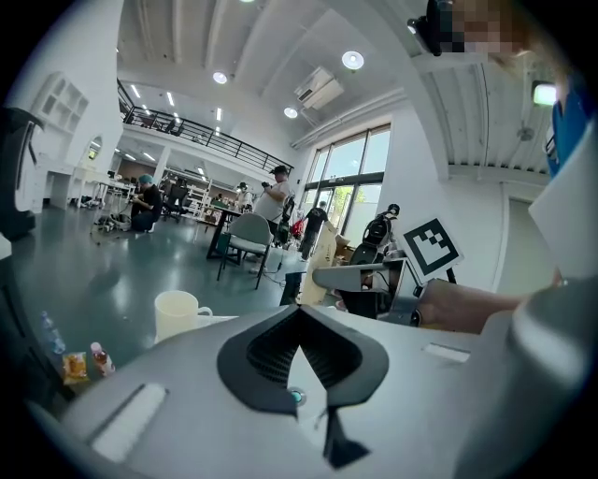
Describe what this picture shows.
A fisheye view past a gripper's black jaws shows a bright, high-ceilinged workshop with people, desks, chairs and large windows.
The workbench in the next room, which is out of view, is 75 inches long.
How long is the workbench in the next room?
The workbench in the next room is 75 inches long.
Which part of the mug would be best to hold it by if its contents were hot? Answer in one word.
Handle
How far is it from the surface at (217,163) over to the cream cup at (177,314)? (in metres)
Around 6.15 metres, point to point.
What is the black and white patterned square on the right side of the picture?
A fiducial marker
